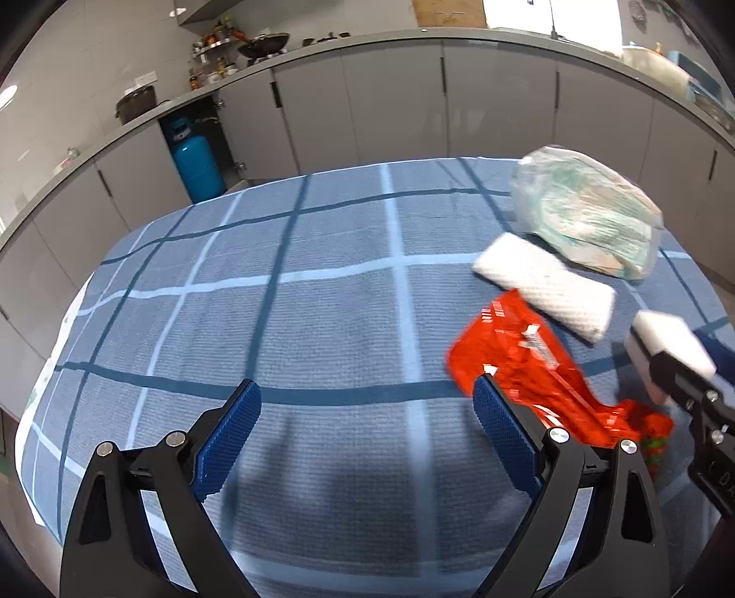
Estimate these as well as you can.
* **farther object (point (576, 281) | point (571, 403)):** point (576, 281)
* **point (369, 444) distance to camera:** 13cm
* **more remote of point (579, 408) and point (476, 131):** point (476, 131)
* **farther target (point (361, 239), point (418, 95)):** point (418, 95)
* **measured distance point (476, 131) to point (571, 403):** 111cm
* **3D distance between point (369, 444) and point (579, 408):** 11cm
